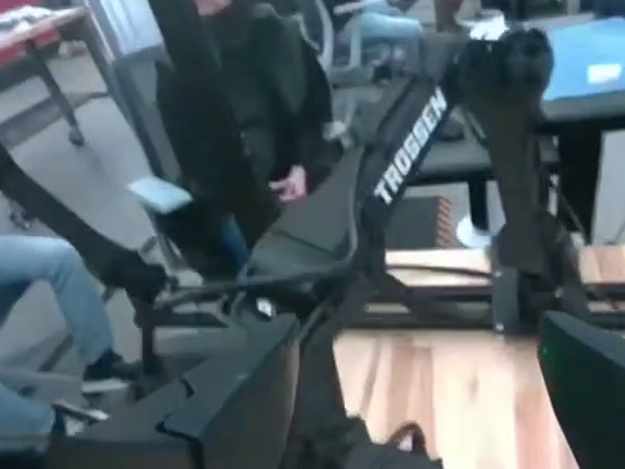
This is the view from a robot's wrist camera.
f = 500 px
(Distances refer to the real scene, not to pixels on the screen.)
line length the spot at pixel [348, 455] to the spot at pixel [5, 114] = 3.872 meters
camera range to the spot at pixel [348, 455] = 0.308 meters
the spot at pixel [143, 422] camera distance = 0.065 meters
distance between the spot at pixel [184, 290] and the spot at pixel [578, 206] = 0.753 meters
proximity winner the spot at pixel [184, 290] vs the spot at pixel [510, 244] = the spot at pixel [510, 244]
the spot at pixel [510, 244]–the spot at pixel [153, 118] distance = 1.329 meters
